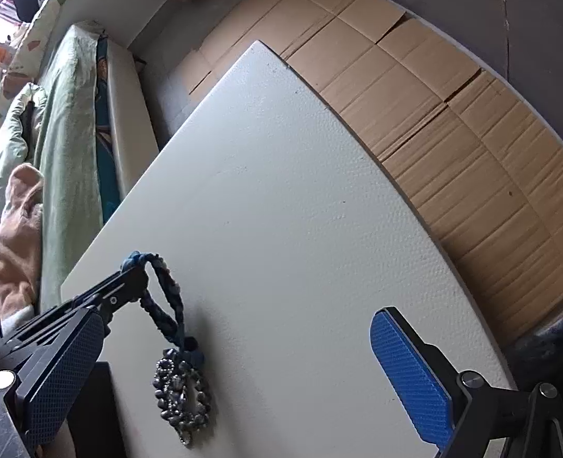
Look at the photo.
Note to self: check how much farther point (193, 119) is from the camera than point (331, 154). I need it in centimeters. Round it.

9 centimeters

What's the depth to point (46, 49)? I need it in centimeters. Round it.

111 centimeters

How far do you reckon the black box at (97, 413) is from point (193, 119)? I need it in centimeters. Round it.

31 centimeters

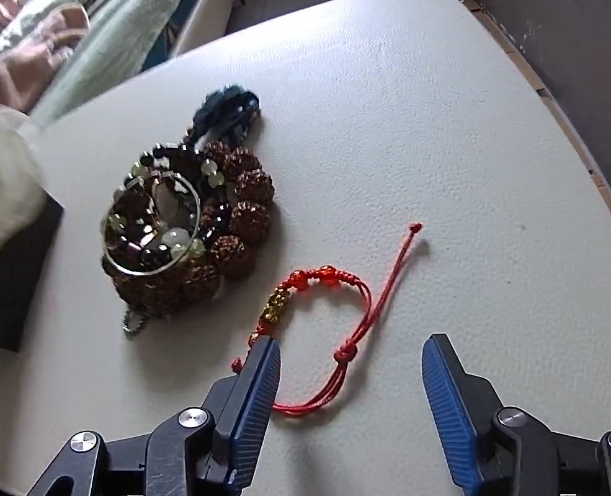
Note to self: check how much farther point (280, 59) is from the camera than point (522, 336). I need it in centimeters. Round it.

14 centimeters

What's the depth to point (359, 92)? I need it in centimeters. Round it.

20 centimeters

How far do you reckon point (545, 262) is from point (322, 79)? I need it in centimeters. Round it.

17 centimeters

